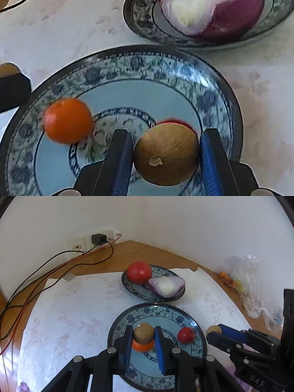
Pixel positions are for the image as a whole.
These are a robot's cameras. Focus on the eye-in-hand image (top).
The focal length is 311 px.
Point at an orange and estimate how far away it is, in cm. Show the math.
Pixel: (67, 119)
Endpoints: (54, 101), (80, 141)
Size in pixels = sqrt((80 - 54)^2 + (141 - 101)^2) = 48 px
Real size ≈ 3.3 cm
Distance = focal length * real size / size in pixels = 311 * 3.3 / 48 = 21.4 cm
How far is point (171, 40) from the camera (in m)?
0.268
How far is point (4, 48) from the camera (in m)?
0.352
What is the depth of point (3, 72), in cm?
16.8
